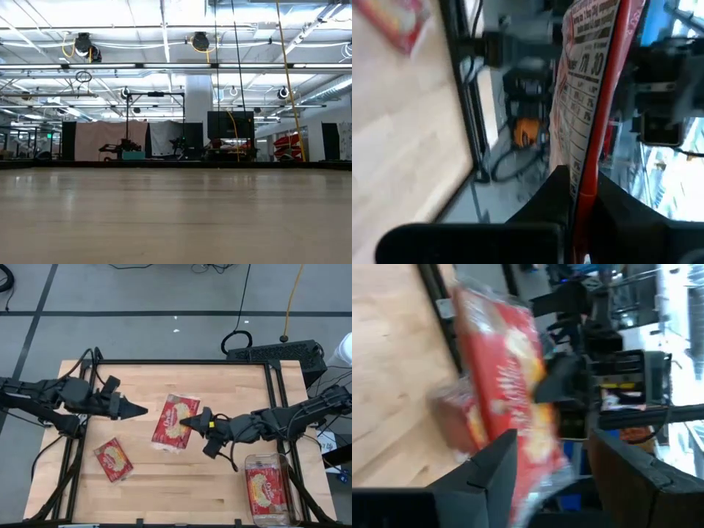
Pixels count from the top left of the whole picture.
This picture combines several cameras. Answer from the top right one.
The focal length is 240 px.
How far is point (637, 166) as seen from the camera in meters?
4.703

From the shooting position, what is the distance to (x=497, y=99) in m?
2.982

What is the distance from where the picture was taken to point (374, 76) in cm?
40.4

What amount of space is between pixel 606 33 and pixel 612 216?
0.054 metres

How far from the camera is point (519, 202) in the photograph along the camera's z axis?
14.559ft

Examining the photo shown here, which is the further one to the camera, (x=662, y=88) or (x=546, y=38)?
(x=546, y=38)

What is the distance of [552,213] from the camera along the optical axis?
0.204 ft

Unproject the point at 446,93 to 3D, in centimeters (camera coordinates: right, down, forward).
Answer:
(-19.4, -9.2, 58.6)

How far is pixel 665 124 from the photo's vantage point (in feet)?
0.852

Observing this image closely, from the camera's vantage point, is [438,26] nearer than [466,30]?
Yes

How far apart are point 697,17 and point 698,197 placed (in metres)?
2.846

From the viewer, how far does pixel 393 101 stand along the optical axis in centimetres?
44.7

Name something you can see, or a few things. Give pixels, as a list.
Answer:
- bag (588, 95)

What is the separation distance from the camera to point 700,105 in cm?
19.9

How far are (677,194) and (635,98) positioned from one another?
509.7 cm

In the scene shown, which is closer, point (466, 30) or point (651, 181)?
point (466, 30)

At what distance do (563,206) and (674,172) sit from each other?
523.4cm

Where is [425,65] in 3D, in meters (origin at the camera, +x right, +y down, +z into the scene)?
(-0.211, -0.136, 0.507)
